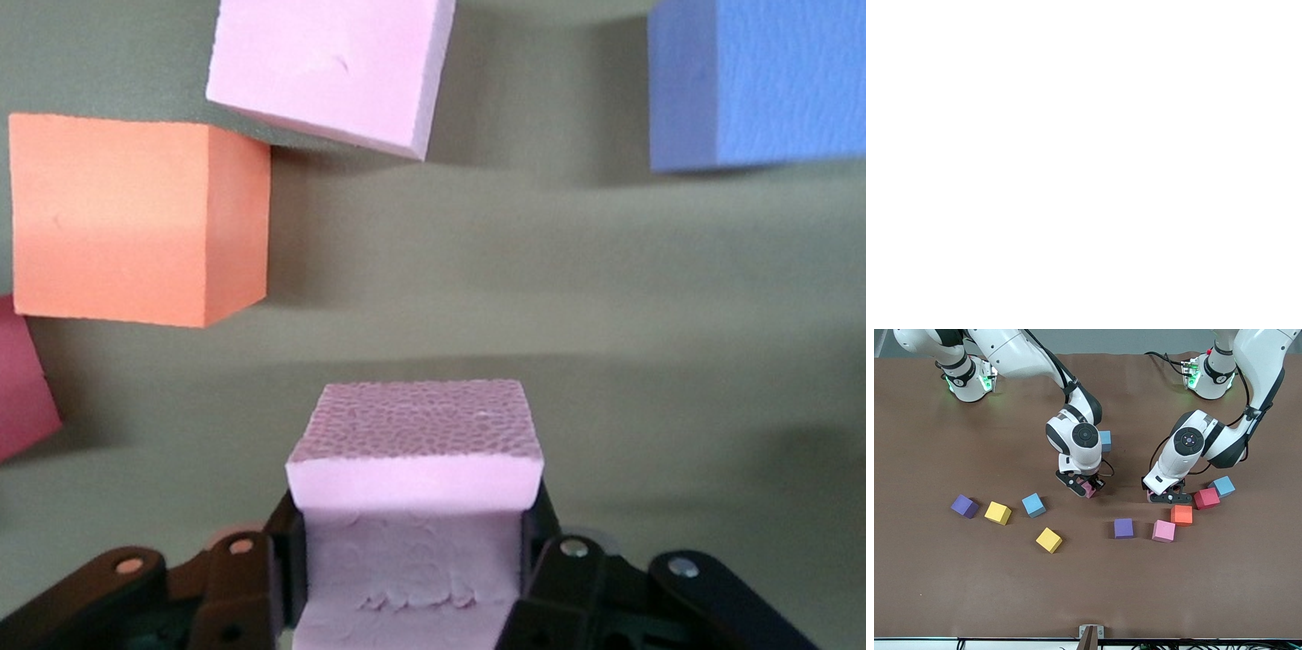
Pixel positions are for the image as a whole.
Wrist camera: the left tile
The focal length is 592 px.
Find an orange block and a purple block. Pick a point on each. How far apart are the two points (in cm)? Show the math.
Orange block: pixel (137, 219), depth ≈ 17.8 cm
Purple block: pixel (787, 52), depth ≈ 17.1 cm
Difference across the image ≈ 19.9 cm
Depth difference = 17.8 - 17.1 = 0.7 cm
Distance = sqrt(difference across the image^2 + depth difference^2) = sqrt(19.9^2 + 0.7^2) = 19.9 cm
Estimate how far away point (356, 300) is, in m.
0.242
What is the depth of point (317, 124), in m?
0.174
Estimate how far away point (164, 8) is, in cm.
22.5
